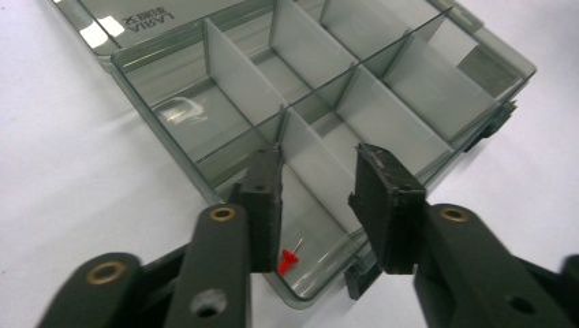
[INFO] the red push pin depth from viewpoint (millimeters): 142
